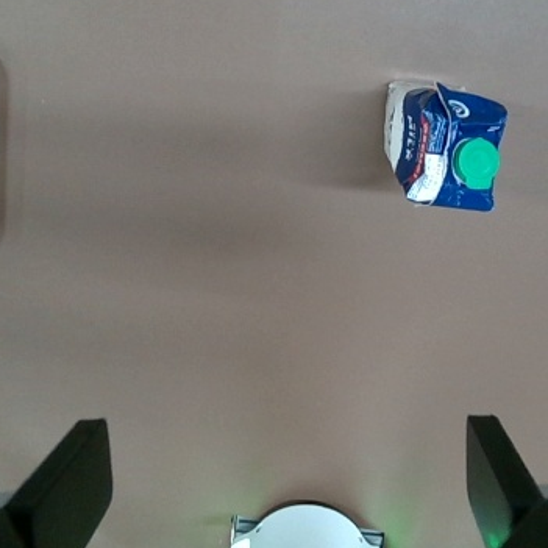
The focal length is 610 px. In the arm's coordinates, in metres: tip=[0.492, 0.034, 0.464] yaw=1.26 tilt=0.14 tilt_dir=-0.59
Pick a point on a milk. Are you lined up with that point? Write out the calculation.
Milk: pixel (445, 147)
Going straight down, the gripper lands at: (330, 153)
Error right in the image ≈ 0.084 m
Error up in the image ≈ 0.034 m
Image right, in the arm's axes = (cos(yaw), sin(yaw)) = (cos(1.26), sin(1.26)) = (0.306, 0.952)
Image up, in the arm's axes = (-sin(yaw), cos(yaw)) = (-0.952, 0.306)
Move = error right · image right + error up · image up = 0.084 · (0.306, 0.952) + 0.034 · (-0.952, 0.306) = (-0.007, 0.090) m
New position = tip + move = (0.492, 0.034) + (-0.007, 0.090) = (0.485, 0.124) m
Distance to move = √((-0.007)² + 0.090²) = 0.090 m
Lined up (within 0.02 m)? 0.090 ≥ 0.02, so no
